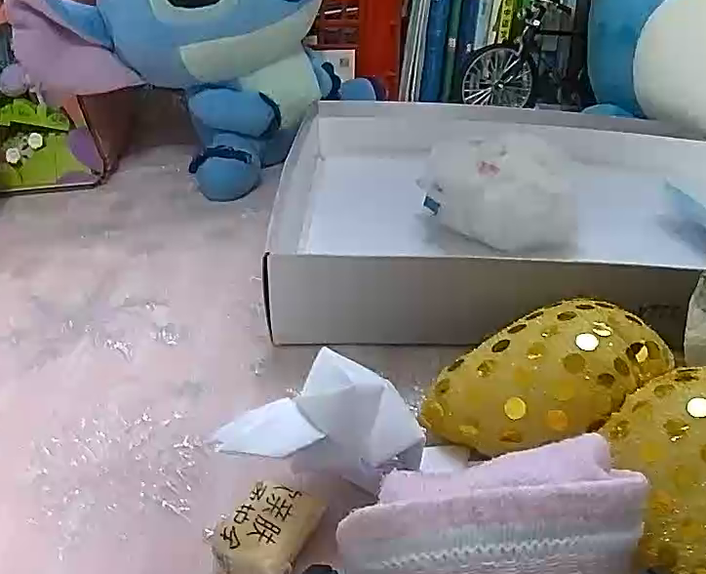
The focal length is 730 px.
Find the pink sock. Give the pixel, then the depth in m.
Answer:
(490,570), 0.119 m

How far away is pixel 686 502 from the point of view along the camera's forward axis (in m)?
0.149

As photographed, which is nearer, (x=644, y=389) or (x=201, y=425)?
(x=644, y=389)

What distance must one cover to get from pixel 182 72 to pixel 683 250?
271mm

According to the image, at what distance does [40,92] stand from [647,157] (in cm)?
37.9

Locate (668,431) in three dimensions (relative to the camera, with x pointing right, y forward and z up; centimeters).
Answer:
(7.7, 16.4, -3.5)

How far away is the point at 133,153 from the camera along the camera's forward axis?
46.1cm

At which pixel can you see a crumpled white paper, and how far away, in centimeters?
[334,419], 17.4 centimeters

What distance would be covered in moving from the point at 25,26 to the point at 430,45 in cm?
30.8

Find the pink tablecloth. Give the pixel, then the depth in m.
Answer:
(42, 394), 0.234 m

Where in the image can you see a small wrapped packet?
(266, 536)

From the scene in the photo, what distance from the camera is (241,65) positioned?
379 millimetres

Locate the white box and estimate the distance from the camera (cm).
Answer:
(461, 297), 24.2 cm

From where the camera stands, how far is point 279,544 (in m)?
0.164

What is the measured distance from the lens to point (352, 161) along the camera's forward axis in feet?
1.398

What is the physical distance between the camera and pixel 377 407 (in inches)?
7.03

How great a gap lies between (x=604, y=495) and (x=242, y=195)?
0.979ft

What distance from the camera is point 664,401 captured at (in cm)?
17.3

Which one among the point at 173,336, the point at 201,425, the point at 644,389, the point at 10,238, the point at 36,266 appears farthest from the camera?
the point at 10,238

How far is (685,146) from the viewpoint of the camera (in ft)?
1.425

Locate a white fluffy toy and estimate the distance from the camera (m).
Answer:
(500,189), 0.312 m

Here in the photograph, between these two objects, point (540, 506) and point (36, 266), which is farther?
point (36, 266)

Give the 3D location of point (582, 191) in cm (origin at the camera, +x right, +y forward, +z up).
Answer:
(12.7, 39.4, 5.6)
